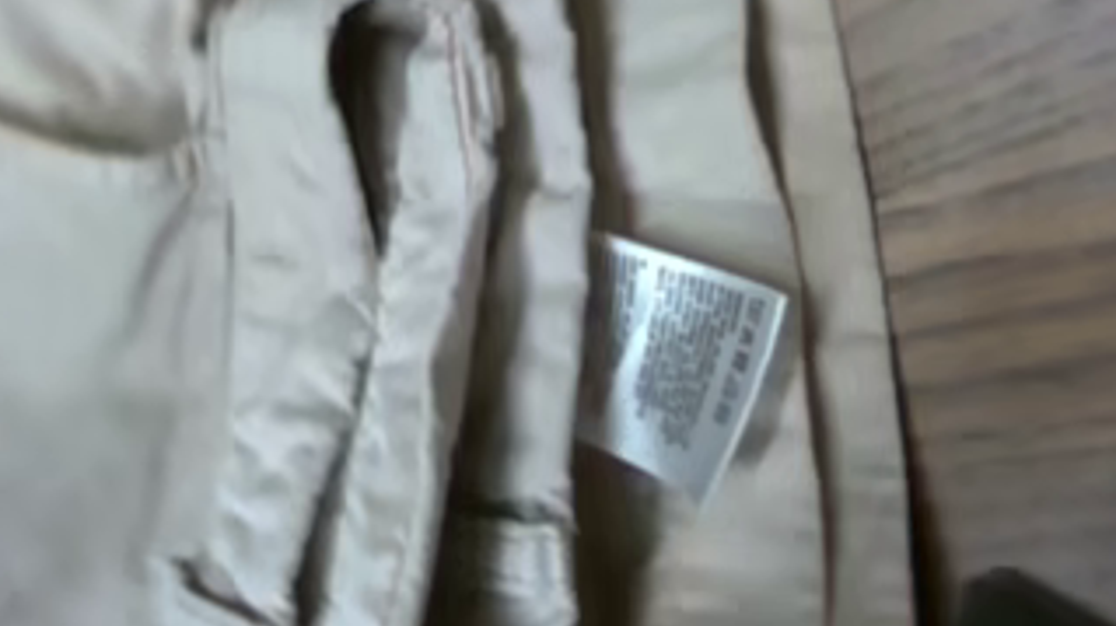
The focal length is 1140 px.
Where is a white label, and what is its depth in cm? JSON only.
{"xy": [687, 316], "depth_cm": 19.4}
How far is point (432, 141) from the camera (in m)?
0.197
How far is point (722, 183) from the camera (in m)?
0.198
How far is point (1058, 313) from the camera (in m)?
0.172
